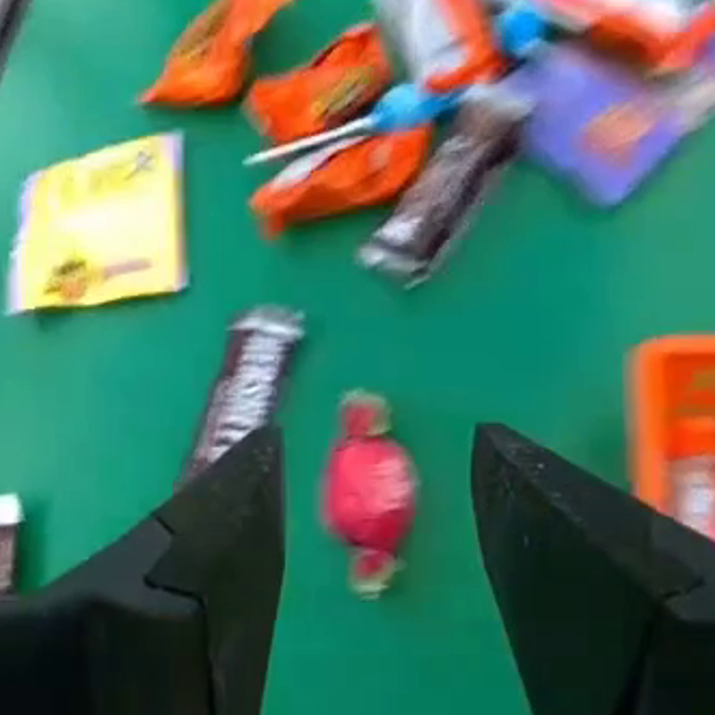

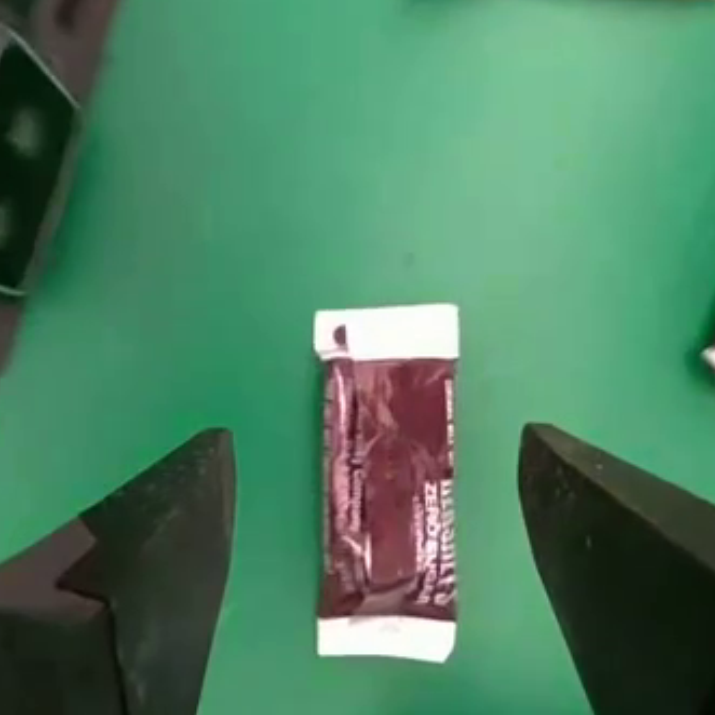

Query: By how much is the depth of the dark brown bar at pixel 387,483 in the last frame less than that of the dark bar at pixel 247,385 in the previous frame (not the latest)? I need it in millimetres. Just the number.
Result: 114
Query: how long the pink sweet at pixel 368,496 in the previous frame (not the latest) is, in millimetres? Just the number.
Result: 70
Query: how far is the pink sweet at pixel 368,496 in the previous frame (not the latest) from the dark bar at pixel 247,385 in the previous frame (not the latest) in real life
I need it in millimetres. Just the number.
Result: 66
